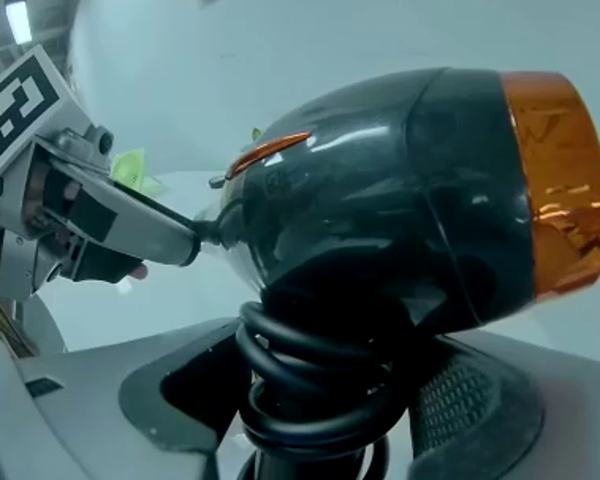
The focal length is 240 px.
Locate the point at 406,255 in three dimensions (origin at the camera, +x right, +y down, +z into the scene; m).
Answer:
(0.033, 0.006, 0.071)

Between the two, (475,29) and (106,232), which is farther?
(475,29)

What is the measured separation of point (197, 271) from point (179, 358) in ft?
1.033

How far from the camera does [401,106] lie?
2.48 inches

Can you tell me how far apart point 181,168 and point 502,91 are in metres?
1.064

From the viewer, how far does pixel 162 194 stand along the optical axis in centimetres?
64.6

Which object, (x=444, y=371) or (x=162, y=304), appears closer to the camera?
(x=444, y=371)

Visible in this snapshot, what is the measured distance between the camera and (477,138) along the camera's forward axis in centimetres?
5.3

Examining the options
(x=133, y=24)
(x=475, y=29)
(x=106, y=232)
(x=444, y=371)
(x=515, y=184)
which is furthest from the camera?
(x=133, y=24)

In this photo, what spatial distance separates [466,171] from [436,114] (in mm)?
20

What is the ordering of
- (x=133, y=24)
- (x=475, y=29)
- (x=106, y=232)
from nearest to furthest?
(x=106, y=232)
(x=475, y=29)
(x=133, y=24)

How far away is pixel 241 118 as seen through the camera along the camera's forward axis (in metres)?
0.564

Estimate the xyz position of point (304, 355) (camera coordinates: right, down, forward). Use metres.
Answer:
(0.001, 0.045, 0.091)

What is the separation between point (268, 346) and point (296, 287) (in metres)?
0.029

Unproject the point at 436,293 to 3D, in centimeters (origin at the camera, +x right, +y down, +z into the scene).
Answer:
(4.6, 2.0, 7.4)

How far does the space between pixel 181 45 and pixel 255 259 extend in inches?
32.86

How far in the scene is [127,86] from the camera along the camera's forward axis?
0.977 meters

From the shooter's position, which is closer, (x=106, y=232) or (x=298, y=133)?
(x=298, y=133)

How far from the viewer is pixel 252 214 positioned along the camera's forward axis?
9.5 centimetres

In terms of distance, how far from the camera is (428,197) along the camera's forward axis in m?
0.062

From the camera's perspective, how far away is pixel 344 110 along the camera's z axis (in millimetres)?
73

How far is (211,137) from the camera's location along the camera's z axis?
27.41 inches

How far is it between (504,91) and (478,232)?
0.152 feet
